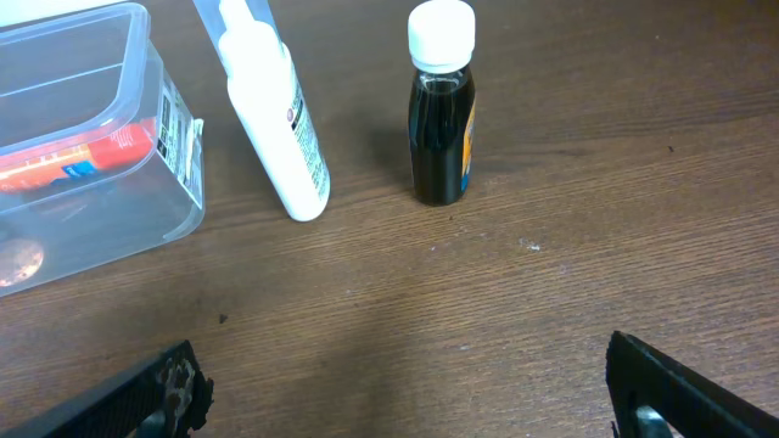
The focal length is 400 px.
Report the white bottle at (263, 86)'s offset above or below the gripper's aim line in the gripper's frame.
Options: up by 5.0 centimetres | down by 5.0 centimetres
up by 5.0 centimetres
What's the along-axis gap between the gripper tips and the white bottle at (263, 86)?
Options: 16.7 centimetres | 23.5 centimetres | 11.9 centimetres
11.9 centimetres
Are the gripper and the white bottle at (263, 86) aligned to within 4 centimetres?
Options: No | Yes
No
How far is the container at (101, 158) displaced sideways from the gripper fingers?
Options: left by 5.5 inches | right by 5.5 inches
left by 5.5 inches
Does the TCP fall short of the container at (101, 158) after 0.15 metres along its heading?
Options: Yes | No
No
